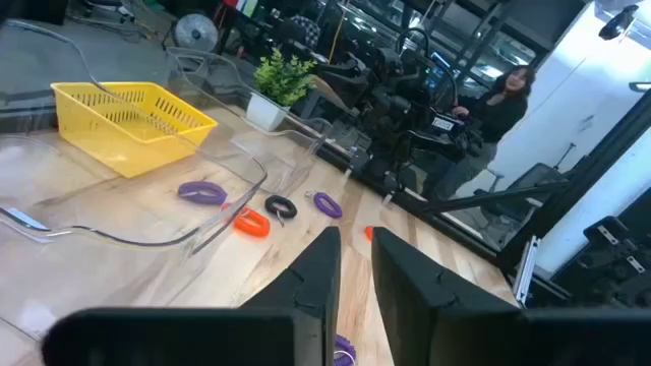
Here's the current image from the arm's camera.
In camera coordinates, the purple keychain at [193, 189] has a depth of 41.2cm.
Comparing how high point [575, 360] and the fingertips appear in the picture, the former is lower.
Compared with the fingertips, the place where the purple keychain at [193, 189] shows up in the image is higher.
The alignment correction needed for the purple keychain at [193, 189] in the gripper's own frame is 17.9cm left and 8.9cm down.
